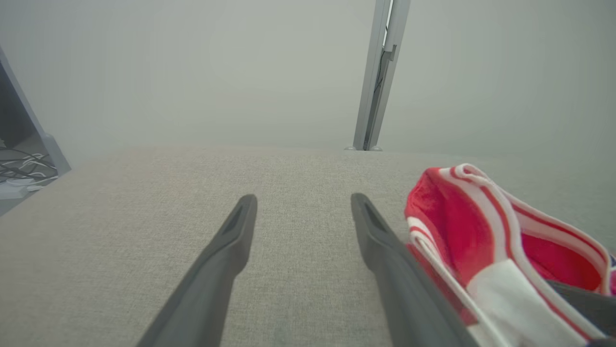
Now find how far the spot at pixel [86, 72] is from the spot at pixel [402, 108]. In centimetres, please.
Roughly 87.0 cm.
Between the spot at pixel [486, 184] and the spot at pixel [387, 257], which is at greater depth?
The spot at pixel [486, 184], I'd say.
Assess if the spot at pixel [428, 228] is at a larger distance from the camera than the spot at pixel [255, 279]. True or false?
False.
